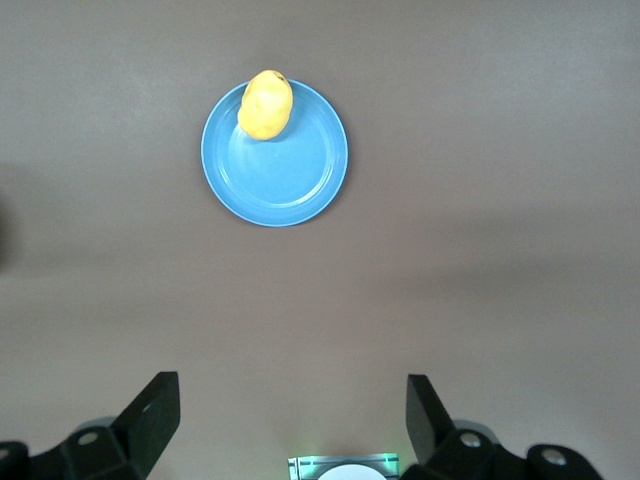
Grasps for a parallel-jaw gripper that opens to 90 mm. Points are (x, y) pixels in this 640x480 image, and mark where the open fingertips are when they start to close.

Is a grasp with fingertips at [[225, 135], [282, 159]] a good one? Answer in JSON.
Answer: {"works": false, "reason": "misses"}

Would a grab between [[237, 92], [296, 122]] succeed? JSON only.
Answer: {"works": true}

